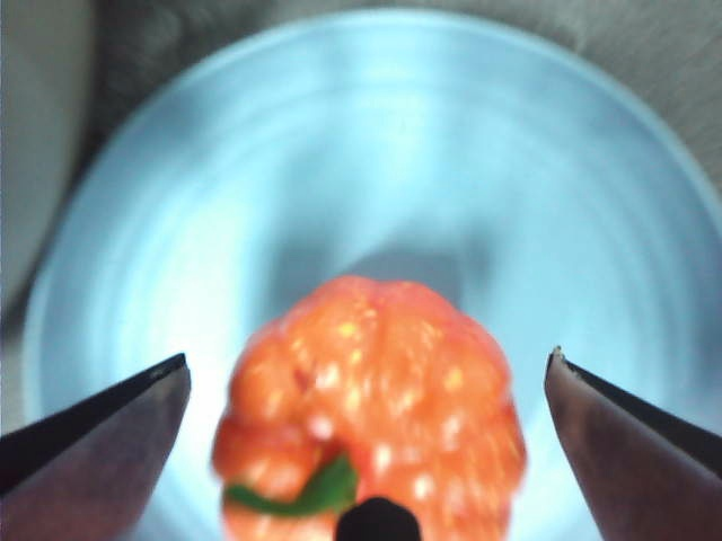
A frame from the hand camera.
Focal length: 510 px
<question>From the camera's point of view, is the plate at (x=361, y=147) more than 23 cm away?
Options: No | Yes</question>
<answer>No</answer>
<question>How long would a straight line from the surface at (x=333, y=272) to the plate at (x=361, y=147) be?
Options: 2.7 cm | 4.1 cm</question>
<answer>4.1 cm</answer>
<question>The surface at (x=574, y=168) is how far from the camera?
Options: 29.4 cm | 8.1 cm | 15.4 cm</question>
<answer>15.4 cm</answer>
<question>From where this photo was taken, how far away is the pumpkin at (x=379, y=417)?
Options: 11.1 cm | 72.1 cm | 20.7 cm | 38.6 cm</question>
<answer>11.1 cm</answer>
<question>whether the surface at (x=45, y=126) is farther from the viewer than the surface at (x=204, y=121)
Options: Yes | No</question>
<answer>No</answer>
